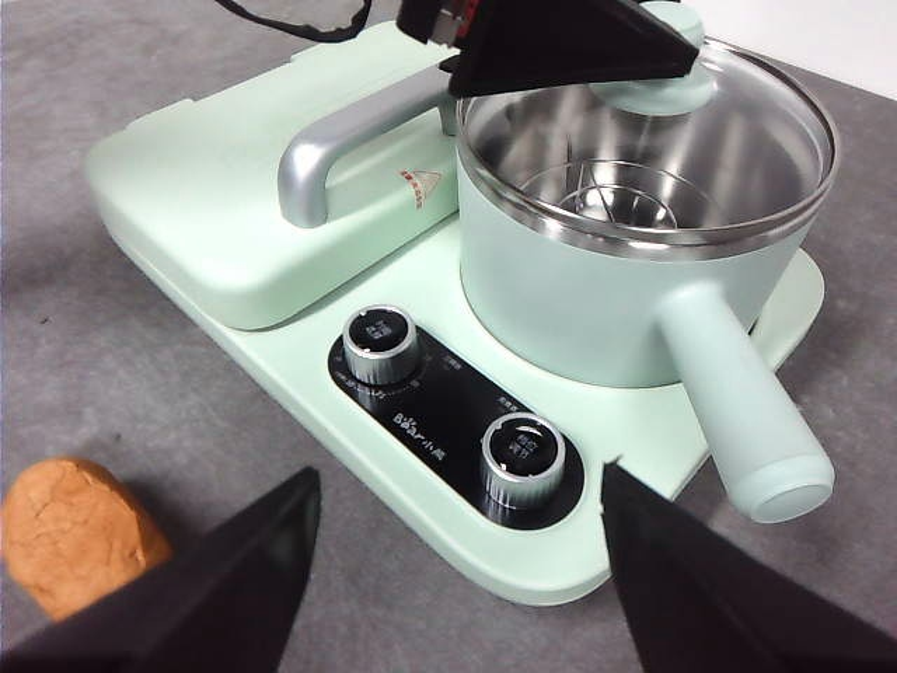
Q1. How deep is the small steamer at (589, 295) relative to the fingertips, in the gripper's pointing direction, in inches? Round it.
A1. approx. 5 inches

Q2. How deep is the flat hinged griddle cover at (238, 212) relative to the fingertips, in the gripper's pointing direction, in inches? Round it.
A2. approx. 8 inches

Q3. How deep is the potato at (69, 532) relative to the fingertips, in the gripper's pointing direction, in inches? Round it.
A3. approx. 4 inches

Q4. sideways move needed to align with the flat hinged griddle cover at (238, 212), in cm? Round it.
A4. left: 11 centimeters

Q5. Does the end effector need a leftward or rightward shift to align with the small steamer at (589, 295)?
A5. right

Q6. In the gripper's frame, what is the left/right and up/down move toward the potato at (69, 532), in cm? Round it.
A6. left: 16 centimeters and down: 9 centimeters

